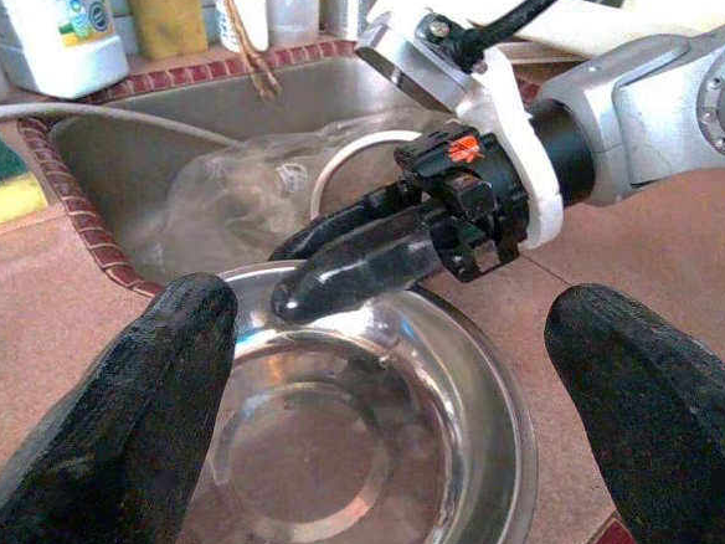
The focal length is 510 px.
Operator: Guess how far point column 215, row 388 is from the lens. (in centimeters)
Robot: Maybe 9.0 centimeters.
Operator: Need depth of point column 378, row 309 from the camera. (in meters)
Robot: Looks like 0.205 meters.
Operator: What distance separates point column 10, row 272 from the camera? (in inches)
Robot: The camera is 9.6 inches from point column 10, row 272.
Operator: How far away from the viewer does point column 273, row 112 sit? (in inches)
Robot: Maybe 21.2 inches.
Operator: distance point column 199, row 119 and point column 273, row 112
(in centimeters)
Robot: I get 8.5 centimeters.
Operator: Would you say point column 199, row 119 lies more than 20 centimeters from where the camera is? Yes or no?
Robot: Yes.
